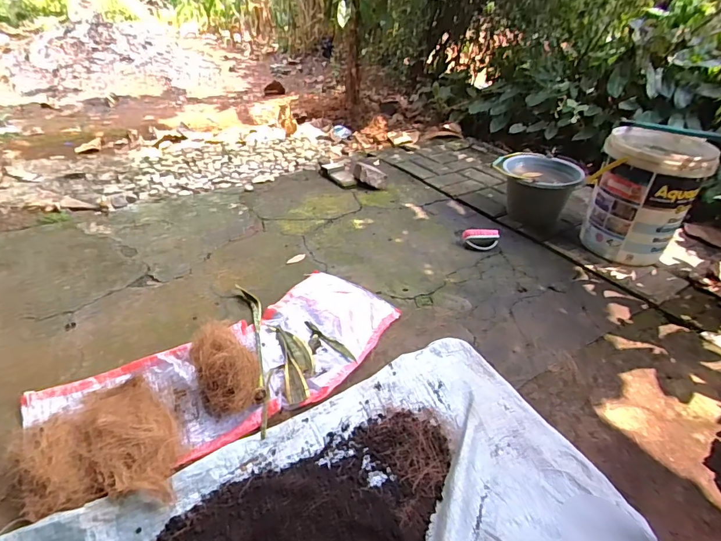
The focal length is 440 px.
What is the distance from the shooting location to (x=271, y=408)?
87.3 cm

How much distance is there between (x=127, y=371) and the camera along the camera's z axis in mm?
966

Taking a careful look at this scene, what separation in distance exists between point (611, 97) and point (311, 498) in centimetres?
251.5

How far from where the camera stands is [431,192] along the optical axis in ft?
6.379

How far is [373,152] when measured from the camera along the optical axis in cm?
242.4

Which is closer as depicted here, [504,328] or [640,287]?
[504,328]

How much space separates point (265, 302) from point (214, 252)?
0.365 meters

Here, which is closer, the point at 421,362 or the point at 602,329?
the point at 421,362

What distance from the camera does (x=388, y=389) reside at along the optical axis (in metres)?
0.939

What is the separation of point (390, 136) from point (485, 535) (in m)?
2.390

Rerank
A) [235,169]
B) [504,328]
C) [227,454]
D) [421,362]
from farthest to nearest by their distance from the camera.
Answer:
1. [235,169]
2. [504,328]
3. [421,362]
4. [227,454]

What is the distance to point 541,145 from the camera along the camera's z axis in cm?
243.3

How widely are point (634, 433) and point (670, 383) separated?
0.752 ft

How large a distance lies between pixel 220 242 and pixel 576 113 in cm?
191.9

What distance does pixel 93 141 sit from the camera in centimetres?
240.1

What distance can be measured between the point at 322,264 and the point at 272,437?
636mm

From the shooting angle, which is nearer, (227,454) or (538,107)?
(227,454)

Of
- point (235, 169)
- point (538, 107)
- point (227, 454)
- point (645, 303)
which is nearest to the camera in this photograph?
point (227, 454)

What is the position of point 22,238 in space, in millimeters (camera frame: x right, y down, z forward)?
(-1079, -103, 1458)

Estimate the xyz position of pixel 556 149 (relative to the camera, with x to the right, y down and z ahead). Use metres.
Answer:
(1.098, -0.677, 2.388)

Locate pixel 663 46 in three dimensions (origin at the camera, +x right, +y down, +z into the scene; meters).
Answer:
(1.602, -1.183, 2.228)

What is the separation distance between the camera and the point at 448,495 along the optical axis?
74.6cm

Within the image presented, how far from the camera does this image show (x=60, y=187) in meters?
1.867
